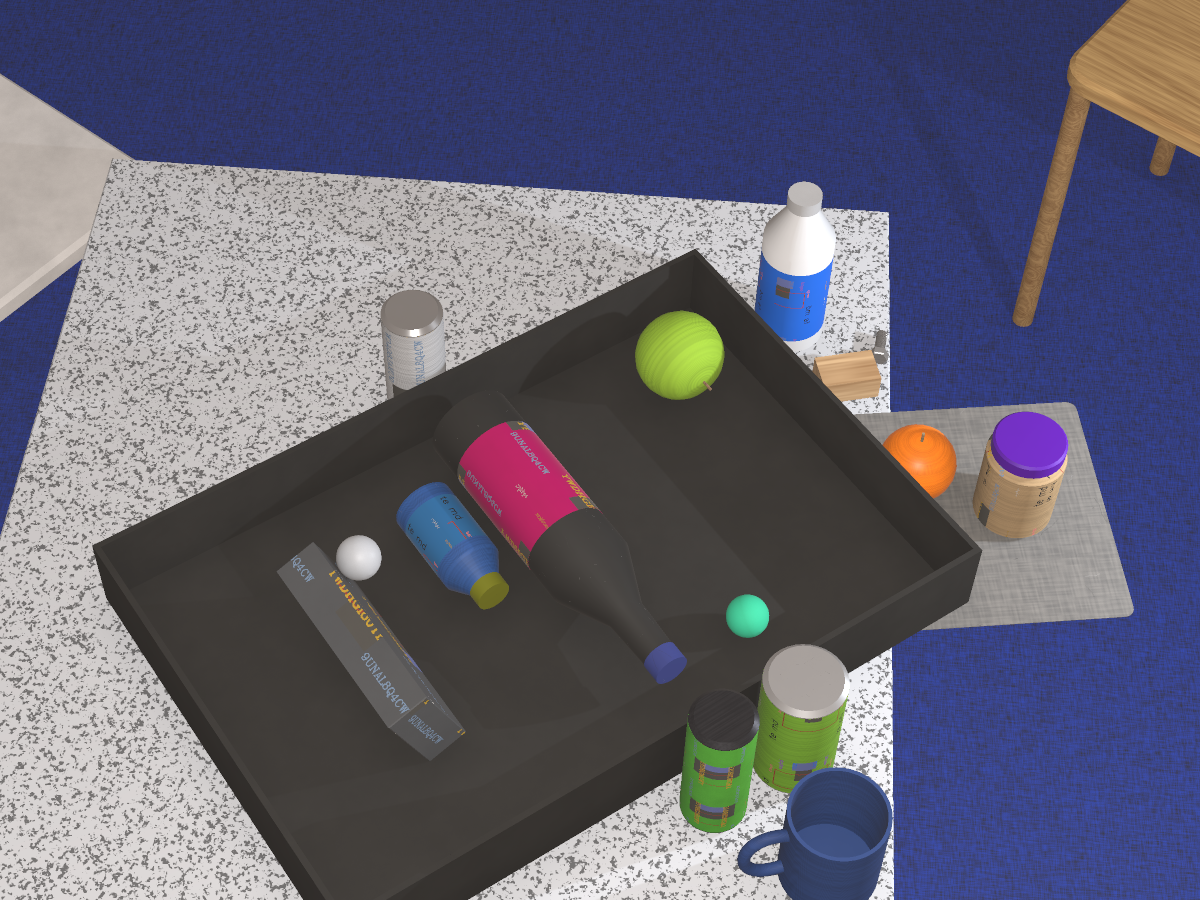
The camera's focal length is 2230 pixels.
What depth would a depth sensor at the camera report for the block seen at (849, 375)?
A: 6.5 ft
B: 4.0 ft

A: 6.5 ft

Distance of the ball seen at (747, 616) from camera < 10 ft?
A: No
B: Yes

B: Yes

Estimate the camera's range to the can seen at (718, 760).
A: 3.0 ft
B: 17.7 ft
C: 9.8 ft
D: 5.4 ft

D: 5.4 ft

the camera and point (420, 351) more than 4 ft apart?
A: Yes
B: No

A: Yes

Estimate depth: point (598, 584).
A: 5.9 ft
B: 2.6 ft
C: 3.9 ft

A: 5.9 ft

